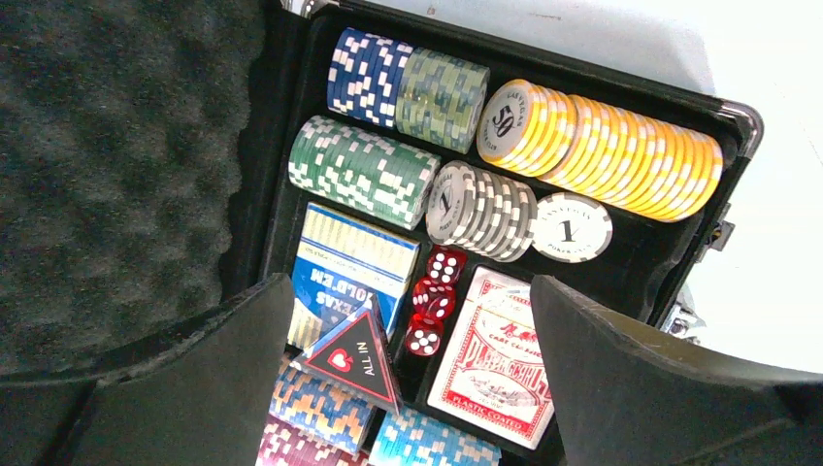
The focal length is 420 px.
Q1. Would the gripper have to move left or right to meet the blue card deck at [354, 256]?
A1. Left

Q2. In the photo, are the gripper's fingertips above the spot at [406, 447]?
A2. Yes

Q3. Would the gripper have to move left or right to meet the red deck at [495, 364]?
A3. Right

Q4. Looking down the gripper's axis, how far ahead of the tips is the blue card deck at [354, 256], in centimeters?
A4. 5.4 cm

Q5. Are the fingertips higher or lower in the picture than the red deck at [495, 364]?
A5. Higher

